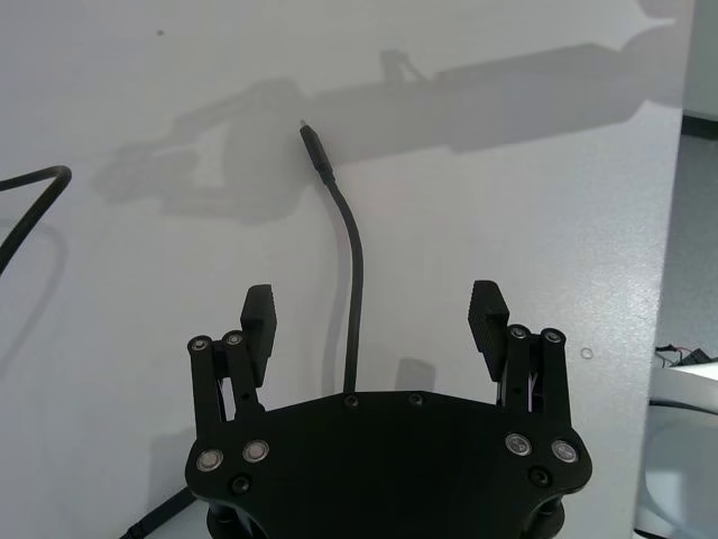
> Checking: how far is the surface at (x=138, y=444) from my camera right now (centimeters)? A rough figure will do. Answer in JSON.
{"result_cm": 19}
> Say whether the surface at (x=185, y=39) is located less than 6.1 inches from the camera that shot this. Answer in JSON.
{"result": false}
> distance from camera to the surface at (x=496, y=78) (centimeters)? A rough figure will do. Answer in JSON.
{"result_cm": 26}
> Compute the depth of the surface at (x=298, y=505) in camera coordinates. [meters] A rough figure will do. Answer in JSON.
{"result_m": 0.09}
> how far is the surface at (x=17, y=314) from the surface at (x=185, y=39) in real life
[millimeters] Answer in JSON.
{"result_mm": 201}
